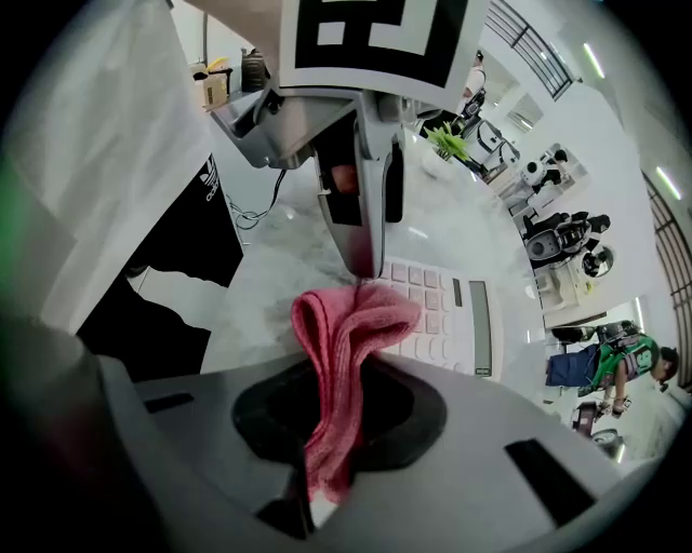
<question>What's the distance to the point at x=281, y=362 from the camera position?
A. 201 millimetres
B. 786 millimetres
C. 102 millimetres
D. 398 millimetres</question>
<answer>C.</answer>
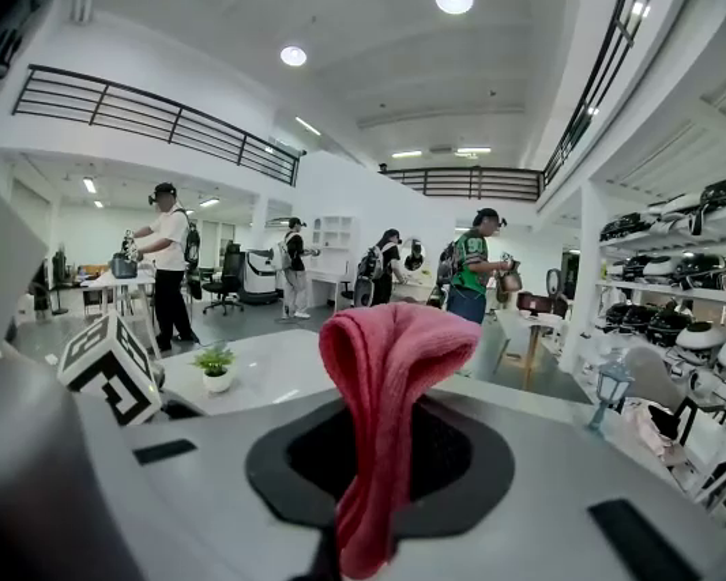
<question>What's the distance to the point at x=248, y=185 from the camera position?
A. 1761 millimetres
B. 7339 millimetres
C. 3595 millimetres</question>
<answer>C.</answer>
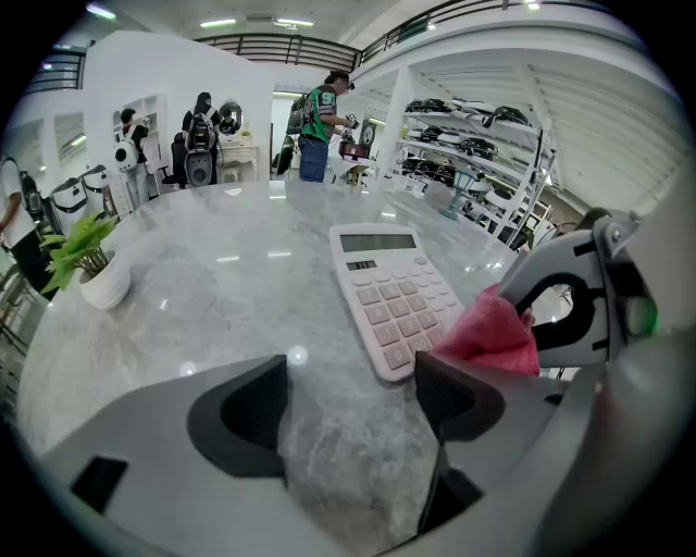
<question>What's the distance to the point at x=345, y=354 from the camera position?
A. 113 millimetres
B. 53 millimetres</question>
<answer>A.</answer>
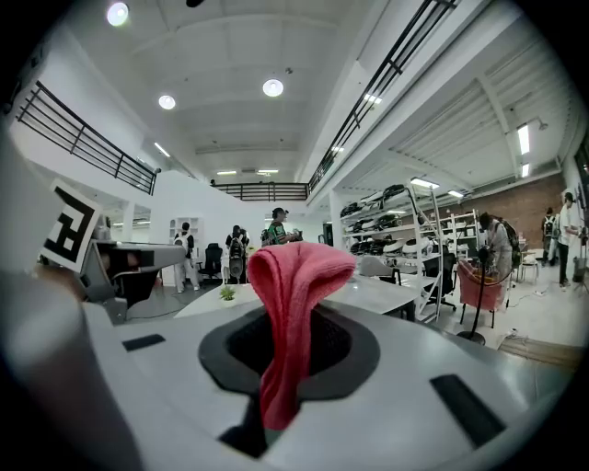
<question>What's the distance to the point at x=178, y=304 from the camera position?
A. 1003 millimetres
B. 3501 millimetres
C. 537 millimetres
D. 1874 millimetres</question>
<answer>D.</answer>
